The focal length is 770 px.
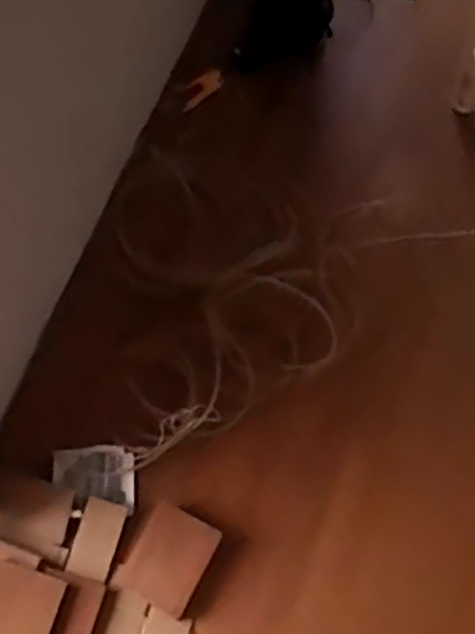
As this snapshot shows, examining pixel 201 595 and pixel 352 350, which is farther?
pixel 352 350

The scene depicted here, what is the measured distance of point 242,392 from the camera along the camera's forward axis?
1.640 metres

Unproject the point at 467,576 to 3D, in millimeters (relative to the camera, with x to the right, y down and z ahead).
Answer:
(444, 502, 1491)

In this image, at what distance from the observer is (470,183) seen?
2020mm

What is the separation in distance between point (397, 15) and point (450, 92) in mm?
331

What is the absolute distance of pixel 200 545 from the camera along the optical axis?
1505mm

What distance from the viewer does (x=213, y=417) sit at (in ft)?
5.233

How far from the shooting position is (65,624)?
138.8 centimetres

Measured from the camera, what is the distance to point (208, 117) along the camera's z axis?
2134mm

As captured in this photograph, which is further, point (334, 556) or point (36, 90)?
point (334, 556)

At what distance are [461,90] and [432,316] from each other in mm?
736

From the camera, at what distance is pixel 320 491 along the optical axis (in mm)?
1538

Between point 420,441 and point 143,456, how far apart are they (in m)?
0.572

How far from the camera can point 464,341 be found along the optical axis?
175.0cm

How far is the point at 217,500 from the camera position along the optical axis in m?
1.531

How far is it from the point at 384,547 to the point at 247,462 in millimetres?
315

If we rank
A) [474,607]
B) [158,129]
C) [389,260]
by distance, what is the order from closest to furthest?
[474,607], [389,260], [158,129]

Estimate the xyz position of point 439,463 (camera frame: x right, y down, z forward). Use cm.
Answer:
(41.0, 29.9, 158.1)

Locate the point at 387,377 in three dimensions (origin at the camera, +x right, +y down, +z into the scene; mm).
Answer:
(316, 129, 1648)

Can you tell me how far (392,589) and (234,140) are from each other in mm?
1288

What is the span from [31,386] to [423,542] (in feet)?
2.840

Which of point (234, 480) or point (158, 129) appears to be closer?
point (234, 480)

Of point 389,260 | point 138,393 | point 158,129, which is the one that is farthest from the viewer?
point 158,129
